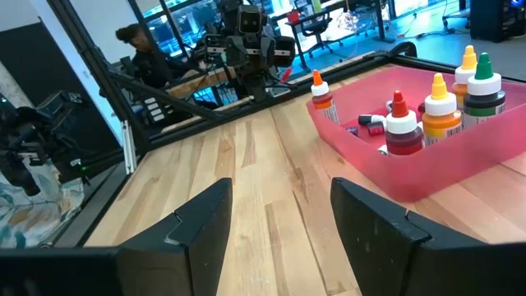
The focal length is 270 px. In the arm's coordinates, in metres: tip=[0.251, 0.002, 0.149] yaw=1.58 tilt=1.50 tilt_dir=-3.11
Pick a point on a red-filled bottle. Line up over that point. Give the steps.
Red-filled bottle: pixel (404, 134)
Where the gripper would land: below the picture
Gap right in the picture ≈ 0.113 m
Gap up in the picture ≈ 0.166 m
Picture right, in the arm's axes = (cos(yaw), sin(yaw)) = (cos(1.58), sin(1.58)) = (-0.009, 1.000)
Picture up, in the arm's axes = (-sin(yaw), cos(yaw)) = (-1.000, -0.009)
Move = gap right × picture right + gap up × picture up = 0.113 × (-0.009, 1.000) + 0.166 × (-1.000, -0.009) = (-0.167, 0.112) m
New position = tip + move = (0.251, 0.002) + (-0.167, 0.112) = (0.084, 0.114) m
Distance to move = √((-0.167)² + 0.112²) = 0.201 m
Lined up already (within 0.02 m)? 0.201 ≥ 0.02, so no
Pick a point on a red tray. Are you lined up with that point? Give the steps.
Red tray: pixel (412, 176)
Where the gripper would land: below the picture
Gap right in the picture ≈ 0.103 m
Gap up in the picture ≈ 0.142 m
Picture right, in the arm's axes = (cos(yaw), sin(yaw)) = (cos(1.58), sin(1.58)) = (-0.009, 1.000)
Picture up, in the arm's axes = (-sin(yaw), cos(yaw)) = (-1.000, -0.009)
Move = gap right × picture right + gap up × picture up = 0.103 × (-0.009, 1.000) + 0.142 × (-1.000, -0.009) = (-0.143, 0.102) m
New position = tip + move = (0.251, 0.002) + (-0.143, 0.102) = (0.108, 0.104) m
Distance to move = √((-0.143)² + 0.102²) = 0.176 m
Lined up (within 0.02 m)? 0.176 ≥ 0.02, so no
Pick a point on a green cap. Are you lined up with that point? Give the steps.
Green cap: pixel (485, 72)
Where the gripper would land: below the picture
Gap right in the picture ≈ 0.209 m
Gap up in the picture ≈ 0.187 m
Picture right, in the arm's axes = (cos(yaw), sin(yaw)) = (cos(1.58), sin(1.58)) = (-0.009, 1.000)
Picture up, in the arm's axes = (-sin(yaw), cos(yaw)) = (-1.000, -0.009)
Move = gap right × picture right + gap up × picture up = 0.209 × (-0.009, 1.000) + 0.187 × (-1.000, -0.009) = (-0.189, 0.207) m
New position = tip + move = (0.251, 0.002) + (-0.189, 0.207) = (0.062, 0.209) m
Distance to move = √((-0.189)² + 0.207²) = 0.280 m
Lined up (within 0.02 m)? 0.280 ≥ 0.02, so no
